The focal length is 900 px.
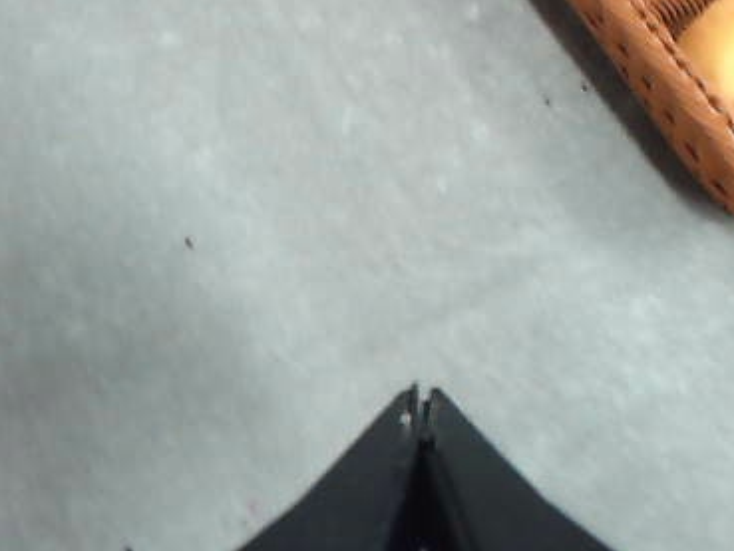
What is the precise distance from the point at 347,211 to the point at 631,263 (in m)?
0.134

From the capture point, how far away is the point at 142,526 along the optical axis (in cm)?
32.6

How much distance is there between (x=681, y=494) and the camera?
1.204 feet

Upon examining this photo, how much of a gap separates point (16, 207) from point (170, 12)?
12.1 centimetres

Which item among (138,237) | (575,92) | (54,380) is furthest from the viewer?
(575,92)

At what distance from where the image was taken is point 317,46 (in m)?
0.434

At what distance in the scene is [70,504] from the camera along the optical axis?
32.6cm

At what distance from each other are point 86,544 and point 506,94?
0.272 metres

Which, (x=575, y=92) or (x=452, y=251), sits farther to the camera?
(x=575, y=92)

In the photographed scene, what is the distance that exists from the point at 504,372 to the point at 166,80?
0.654 ft

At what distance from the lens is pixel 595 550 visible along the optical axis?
0.282 feet

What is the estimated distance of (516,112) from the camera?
0.437 meters

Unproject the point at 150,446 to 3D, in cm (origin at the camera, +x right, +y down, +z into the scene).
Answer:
(-7.9, 6.2, 33.9)

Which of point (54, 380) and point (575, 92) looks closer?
point (54, 380)

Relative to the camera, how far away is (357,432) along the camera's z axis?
0.354m

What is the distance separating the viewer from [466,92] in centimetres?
43.7

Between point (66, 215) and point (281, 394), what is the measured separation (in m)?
0.114

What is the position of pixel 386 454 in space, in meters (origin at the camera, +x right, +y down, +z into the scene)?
(0.002, 0.021, 0.108)

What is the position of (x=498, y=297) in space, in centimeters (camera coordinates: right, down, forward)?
(5.7, 1.0, 39.2)

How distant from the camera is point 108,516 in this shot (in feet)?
1.069

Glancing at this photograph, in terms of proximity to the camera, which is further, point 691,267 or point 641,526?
point 691,267

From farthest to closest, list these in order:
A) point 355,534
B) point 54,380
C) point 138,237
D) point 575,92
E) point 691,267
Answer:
point 575,92 → point 691,267 → point 138,237 → point 54,380 → point 355,534

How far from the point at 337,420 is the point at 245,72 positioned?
170 mm
